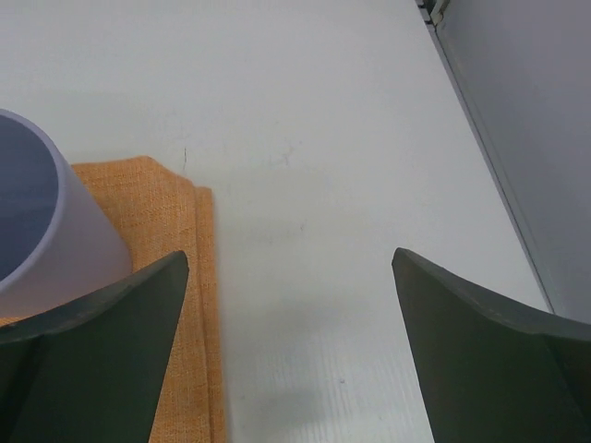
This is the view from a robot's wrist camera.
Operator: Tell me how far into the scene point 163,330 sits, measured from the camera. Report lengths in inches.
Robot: 5 in
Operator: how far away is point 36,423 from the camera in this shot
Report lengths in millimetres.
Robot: 63 mm
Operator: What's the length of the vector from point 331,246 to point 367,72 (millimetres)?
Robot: 224 mm
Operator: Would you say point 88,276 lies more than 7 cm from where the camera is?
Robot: Yes
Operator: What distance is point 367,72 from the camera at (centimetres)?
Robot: 40 cm
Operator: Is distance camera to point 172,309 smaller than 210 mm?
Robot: Yes
